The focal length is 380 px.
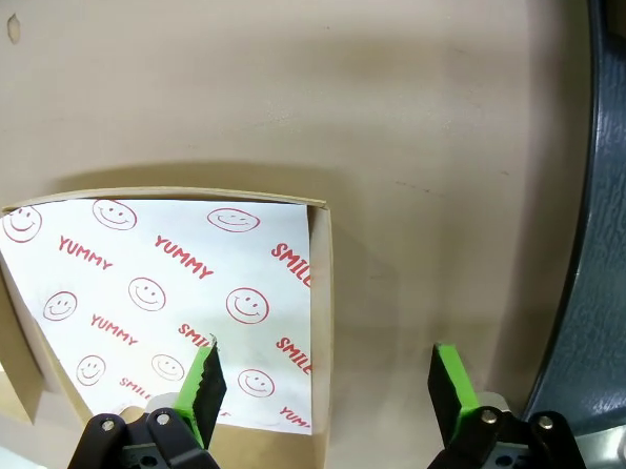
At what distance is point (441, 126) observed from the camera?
12.0 centimetres

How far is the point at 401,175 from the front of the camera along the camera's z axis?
0.128 metres

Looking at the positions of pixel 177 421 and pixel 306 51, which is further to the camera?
pixel 306 51

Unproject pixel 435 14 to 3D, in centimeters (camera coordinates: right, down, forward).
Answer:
(4.0, -7.3, 10.7)

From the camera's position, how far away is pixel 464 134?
120 millimetres

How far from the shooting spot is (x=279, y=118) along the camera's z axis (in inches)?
4.95

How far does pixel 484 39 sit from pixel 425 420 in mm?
169

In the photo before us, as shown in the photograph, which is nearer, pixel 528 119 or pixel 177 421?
pixel 177 421

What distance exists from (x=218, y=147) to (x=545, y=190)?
12.1 cm

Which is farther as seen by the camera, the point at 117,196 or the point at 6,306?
the point at 6,306

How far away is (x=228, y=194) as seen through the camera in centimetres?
11.9

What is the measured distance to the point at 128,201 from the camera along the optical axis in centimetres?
11.9

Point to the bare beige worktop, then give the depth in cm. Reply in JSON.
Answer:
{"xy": [403, 116], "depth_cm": 12.1}

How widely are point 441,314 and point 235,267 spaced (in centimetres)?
8.4

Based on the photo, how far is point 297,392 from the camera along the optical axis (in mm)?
168

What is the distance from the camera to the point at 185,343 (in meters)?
0.164

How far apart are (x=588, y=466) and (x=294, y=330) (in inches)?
7.66

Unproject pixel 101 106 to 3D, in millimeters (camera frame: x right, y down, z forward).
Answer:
(-84, -52, 130)
